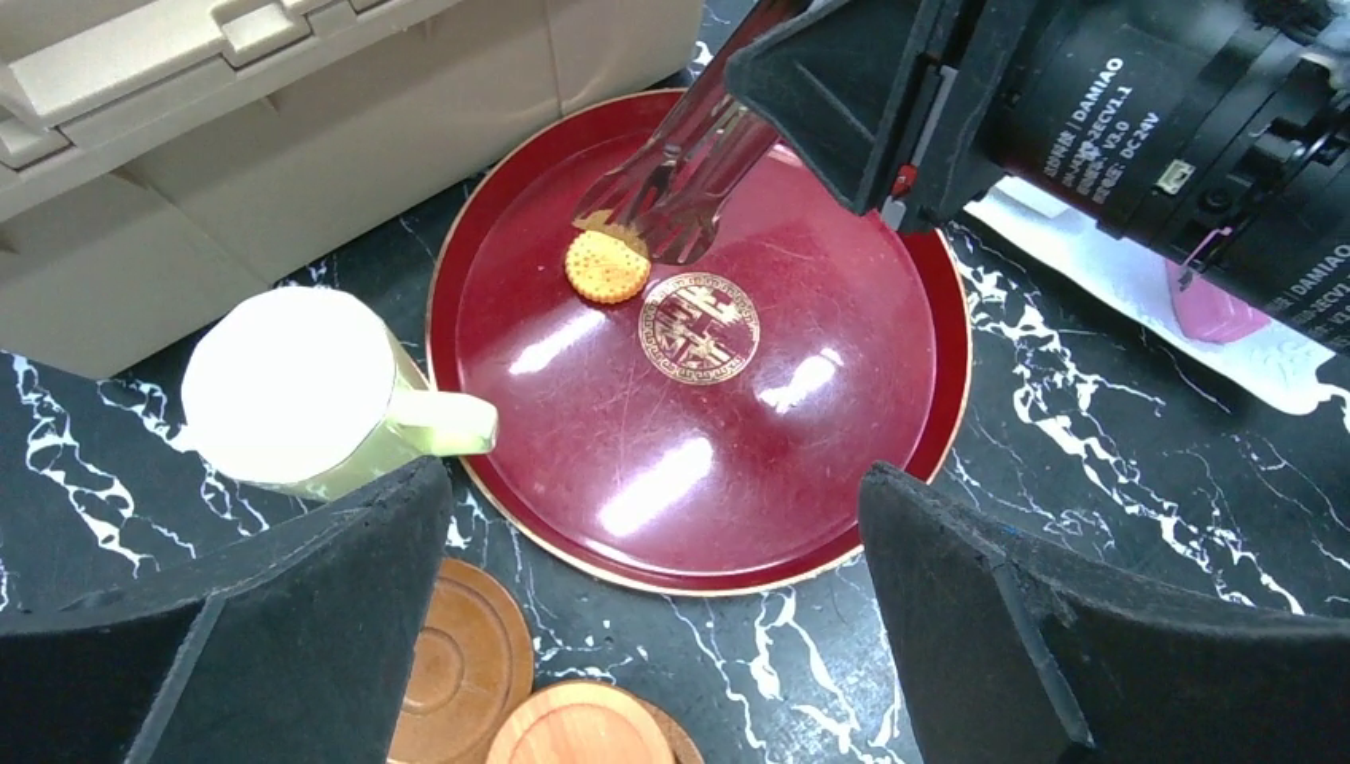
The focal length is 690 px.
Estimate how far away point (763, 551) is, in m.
0.364
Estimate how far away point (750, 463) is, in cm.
37.9
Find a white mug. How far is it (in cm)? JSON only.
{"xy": [311, 406], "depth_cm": 26.8}
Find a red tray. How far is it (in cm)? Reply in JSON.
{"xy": [706, 405], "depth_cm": 38.9}
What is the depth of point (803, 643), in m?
0.355
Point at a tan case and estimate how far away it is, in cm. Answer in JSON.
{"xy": [195, 175], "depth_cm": 29.9}
